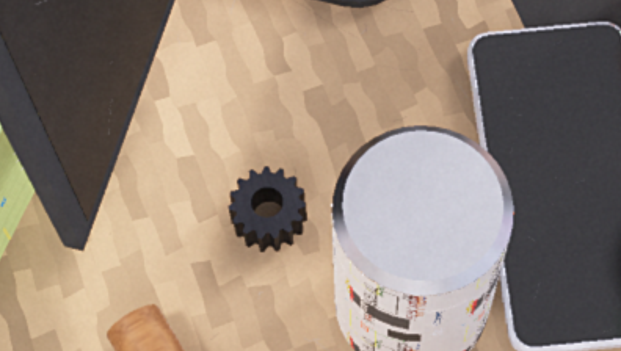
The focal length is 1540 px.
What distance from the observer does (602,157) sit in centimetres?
68.2

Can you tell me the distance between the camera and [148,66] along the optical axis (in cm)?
61.9

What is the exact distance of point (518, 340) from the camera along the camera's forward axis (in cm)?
65.2

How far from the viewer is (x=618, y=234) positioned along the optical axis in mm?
669

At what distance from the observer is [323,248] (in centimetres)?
67.9

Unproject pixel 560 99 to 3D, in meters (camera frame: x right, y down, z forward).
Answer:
(0.113, -0.034, 0.694)

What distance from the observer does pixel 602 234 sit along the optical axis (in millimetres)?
669

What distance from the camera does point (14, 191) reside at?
2.190 ft

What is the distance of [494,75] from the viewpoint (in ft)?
2.29

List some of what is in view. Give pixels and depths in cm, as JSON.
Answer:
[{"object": "can", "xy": [417, 248], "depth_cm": 54.9}, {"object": "phone", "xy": [574, 190], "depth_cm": 67.7}]
